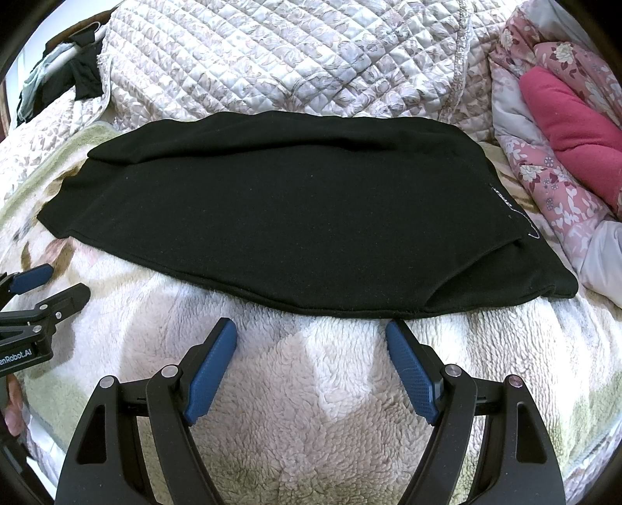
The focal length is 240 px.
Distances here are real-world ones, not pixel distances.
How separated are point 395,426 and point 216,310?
0.107 metres

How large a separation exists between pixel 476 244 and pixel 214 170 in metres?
0.230

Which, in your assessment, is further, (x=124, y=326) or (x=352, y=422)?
(x=124, y=326)

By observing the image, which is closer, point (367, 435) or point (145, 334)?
point (367, 435)

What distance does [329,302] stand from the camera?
11.5cm

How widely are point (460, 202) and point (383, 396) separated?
0.507 ft

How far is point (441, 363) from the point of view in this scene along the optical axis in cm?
7.4

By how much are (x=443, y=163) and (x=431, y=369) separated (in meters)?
0.216

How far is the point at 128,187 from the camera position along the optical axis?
20.2cm

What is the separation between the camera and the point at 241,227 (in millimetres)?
151

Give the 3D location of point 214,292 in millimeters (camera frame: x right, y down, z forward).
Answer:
(-54, 18, 129)

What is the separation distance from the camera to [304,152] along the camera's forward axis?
0.221m

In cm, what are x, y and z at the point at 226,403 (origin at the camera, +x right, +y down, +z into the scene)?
(-3.7, 6.4, 8.9)

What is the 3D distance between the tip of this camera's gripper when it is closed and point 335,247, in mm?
47

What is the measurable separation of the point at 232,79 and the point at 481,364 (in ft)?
1.665

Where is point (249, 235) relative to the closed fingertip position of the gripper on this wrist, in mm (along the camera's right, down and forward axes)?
(-38, -53, 17)

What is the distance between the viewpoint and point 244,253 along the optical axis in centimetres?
13.7

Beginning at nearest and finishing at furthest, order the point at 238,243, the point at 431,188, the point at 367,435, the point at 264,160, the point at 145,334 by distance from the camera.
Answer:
the point at 367,435
the point at 145,334
the point at 238,243
the point at 431,188
the point at 264,160

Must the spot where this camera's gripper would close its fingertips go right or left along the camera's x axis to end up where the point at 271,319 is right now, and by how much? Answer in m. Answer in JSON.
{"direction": "left", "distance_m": 0.020}

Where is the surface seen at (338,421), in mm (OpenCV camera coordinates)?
(12, 68, 84)

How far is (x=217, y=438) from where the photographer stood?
7.7 centimetres

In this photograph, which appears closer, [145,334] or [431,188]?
[145,334]

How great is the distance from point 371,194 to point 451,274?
9.0cm

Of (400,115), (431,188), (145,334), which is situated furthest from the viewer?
(400,115)

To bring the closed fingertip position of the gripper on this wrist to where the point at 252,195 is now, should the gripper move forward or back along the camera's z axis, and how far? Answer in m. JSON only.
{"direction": "forward", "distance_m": 0.044}

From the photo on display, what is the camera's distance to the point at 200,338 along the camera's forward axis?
10.9cm

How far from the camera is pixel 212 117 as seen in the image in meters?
0.316
